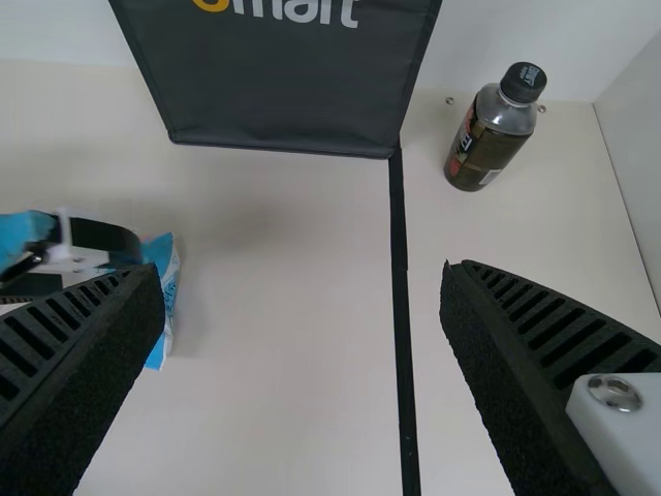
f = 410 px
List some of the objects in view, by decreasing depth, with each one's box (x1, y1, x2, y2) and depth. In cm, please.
1. black fabric bin: [111, 0, 441, 158], 43.3 cm
2. brown plastic bottle: [444, 62, 547, 191], 42.4 cm

